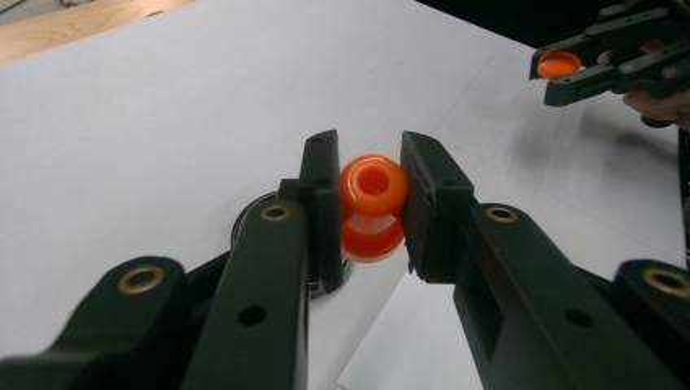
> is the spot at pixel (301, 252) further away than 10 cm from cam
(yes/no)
no
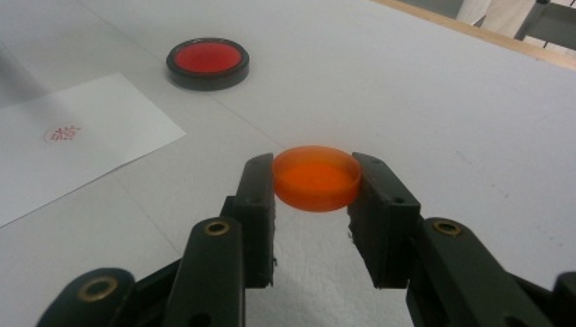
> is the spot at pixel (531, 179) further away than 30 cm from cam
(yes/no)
no
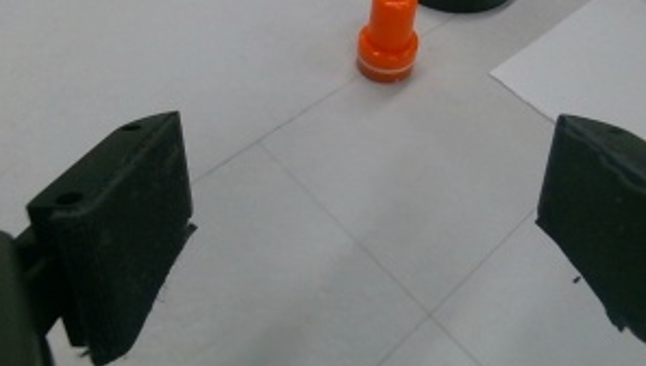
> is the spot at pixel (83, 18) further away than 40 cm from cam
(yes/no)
no
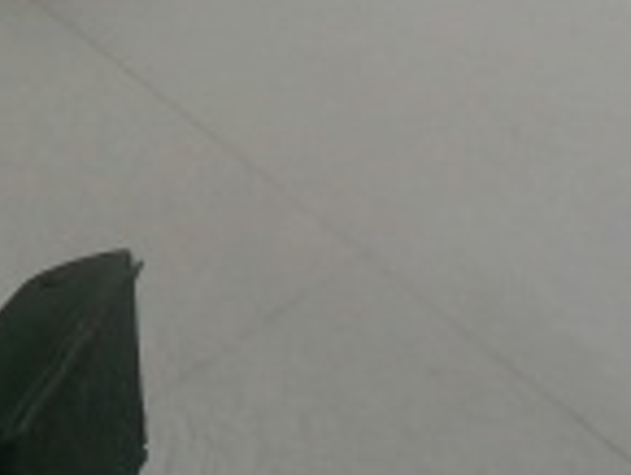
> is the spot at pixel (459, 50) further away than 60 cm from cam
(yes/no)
no
